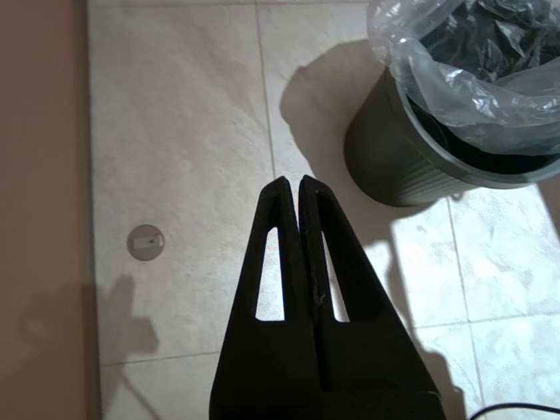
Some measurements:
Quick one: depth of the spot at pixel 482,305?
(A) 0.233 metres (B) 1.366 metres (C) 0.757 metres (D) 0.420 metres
C
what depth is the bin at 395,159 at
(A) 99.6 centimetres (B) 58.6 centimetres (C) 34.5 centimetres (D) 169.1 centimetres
B
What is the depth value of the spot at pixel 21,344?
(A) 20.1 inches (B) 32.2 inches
A
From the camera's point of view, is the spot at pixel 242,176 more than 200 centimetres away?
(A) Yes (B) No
B
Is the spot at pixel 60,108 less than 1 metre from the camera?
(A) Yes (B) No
A
